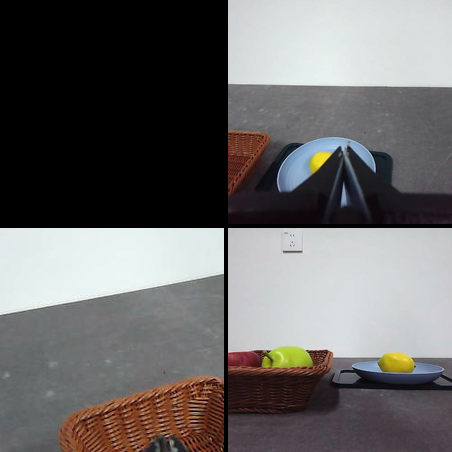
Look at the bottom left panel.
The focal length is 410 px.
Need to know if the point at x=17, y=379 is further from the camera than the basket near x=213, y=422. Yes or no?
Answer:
Yes
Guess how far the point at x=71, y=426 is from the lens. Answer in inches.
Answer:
Roughly 16.1 in
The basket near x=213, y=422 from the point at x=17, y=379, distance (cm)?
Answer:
Roughly 29.0 cm
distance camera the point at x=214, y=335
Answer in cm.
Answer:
Roughly 66.6 cm
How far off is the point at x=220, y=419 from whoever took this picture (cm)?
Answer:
Roughly 44.1 cm
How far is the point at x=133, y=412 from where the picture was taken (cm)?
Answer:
Roughly 43.9 cm
